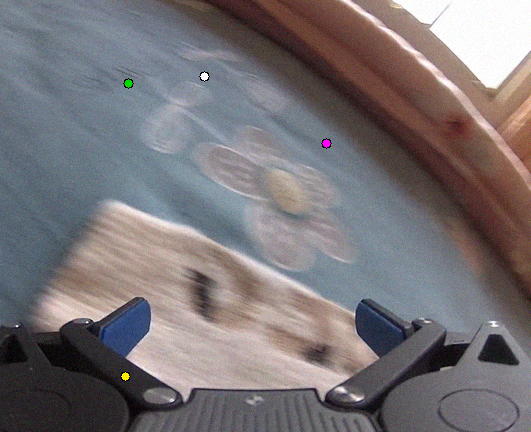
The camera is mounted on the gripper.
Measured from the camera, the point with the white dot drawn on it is 37.7 centimeters away.
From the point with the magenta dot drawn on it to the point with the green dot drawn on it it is 27.8 centimeters.
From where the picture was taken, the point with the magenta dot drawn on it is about 44.6 centimeters away.
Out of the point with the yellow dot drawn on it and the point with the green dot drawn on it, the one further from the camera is the point with the green dot drawn on it.
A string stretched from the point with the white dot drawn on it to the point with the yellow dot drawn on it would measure 38.2 centimeters.
